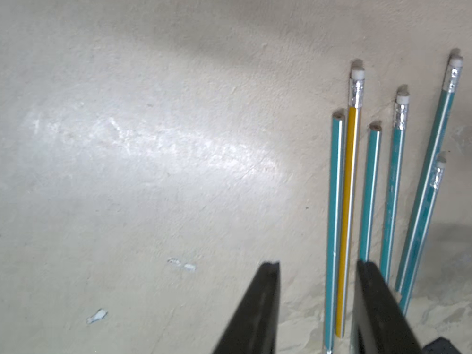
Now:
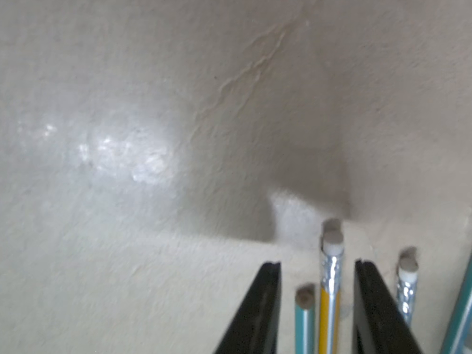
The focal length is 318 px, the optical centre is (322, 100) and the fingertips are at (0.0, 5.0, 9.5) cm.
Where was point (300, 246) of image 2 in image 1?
[336, 79]
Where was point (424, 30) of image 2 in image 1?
out of view
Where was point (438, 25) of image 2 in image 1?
out of view
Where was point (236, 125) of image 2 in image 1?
out of view
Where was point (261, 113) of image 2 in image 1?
out of view
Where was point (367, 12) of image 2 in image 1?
out of view
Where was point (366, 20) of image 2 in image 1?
out of view
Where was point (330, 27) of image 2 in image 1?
out of view
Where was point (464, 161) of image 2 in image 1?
[436, 22]
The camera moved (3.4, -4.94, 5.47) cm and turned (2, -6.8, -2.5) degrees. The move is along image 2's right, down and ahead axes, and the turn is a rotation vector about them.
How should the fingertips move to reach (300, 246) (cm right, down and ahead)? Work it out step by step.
Same point in image 1: (336, 79)
Lens distortion: small
Corrected for the turn = (336, 79) rotated by (-2, 6.8, 2.5) degrees = (375, 91)
Parallax in y = 91 - 246 = -155 px
Pixels from centre = 91 - 100 = -9 px
Depth = (focal length · move down - pixels from centre · move ahead) / parallax = (318 · (-4.94) - (-9) · 5.47) / (-155) = (-1570.92 - (-49.23)) / (-155) = -1521.69 / (-155) = 9.8 cm
Right of the camera ≈ -0.7 cm
Down from the camera ≈ 4.2 cm
From the fingertips = (right, down, depth) - fingertips = (-0.7, 4.2, 9.8) - (0.0, 5.0, 9.5) = (-0.7, -0.8, 0.3) cm
Is that point where the fingertips would close? maybe
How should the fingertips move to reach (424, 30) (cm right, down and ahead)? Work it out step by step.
Same point in image 1: out of view, so can't triangulate
Depth by eye ≈ 9.0 cm
Right of the camera ≈ 2.9 cm
Down from the camera ≈ -1.8 cm
From the fingertips = (right, down, depth) - fingertips = (2.9, -1.8, 9.0) - (0.0, 5.0, 9.5) = (2.9, -6.8, -0.5) cm
Is that point where the fingertips would close? no
